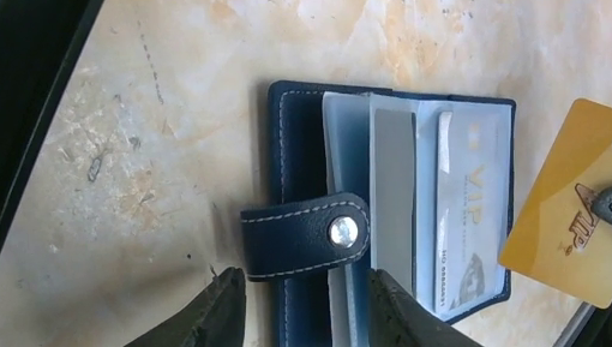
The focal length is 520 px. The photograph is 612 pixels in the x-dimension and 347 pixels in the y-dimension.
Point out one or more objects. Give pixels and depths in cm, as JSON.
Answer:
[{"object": "strap", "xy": [306, 237], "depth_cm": 14.8}, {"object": "orange-yellow card", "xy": [589, 213], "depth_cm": 23.3}]

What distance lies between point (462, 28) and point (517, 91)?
0.197 ft

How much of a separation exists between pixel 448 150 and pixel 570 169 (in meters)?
0.065

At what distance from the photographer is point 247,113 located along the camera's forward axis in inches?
6.41

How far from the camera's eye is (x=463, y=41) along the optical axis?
0.242 m

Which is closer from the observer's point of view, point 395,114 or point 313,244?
point 313,244

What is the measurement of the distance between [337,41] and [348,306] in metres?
0.093

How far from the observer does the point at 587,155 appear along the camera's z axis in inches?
9.09

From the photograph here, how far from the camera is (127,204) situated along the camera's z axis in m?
0.137

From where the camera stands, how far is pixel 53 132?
0.125 meters

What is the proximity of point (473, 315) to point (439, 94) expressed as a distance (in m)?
0.115

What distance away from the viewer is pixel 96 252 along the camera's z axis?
5.20 inches

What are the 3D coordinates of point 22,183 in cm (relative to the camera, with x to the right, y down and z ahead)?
(-5.0, 0.2, 9.1)

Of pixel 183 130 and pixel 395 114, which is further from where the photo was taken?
pixel 395 114

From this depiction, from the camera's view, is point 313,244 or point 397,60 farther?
point 397,60

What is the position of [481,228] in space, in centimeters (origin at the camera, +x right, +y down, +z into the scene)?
(8.1, 2.6, 23.8)

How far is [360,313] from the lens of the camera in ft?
0.515

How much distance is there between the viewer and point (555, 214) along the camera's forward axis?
24.0 cm
